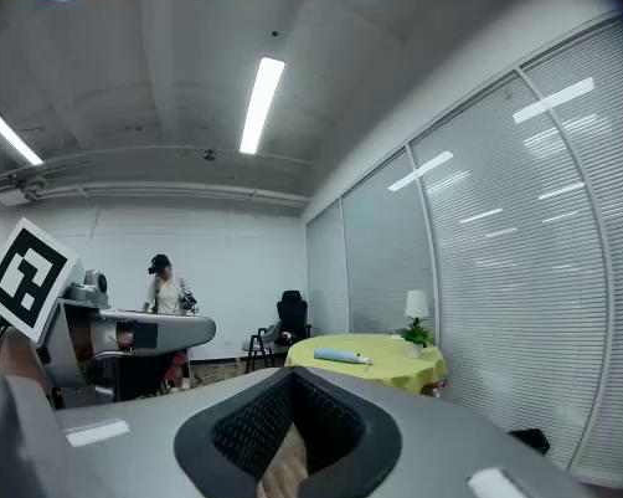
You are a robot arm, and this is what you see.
How much distance separates the camera from the spot at (149, 194)? A rough figure will do.
2.3 meters.
Estimate how far from the lens the spot at (231, 137) is. A rough figure will do.
2.8 meters.
What distance separates the spot at (253, 364) from the camera? A rough figure will do.
2.4 meters.
I want to know how far the spot at (276, 126) is from the camera. A rough figure will do.
2.7 meters.
